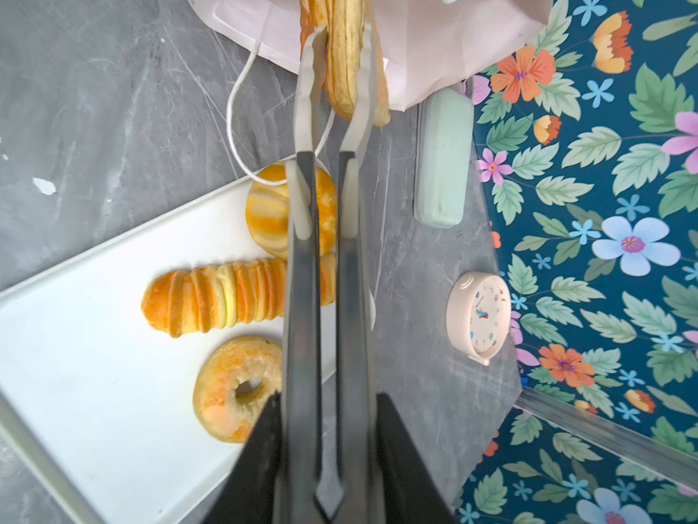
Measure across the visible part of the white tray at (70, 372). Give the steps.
Actual size ≈ 22.6 cm
Edge pixels: (90, 249), (207, 495)
Size in the image = √((207 - 90)² + (495 - 249)²) = 272 px
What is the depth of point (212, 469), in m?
0.295
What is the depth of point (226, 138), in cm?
29.6
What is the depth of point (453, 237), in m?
0.502
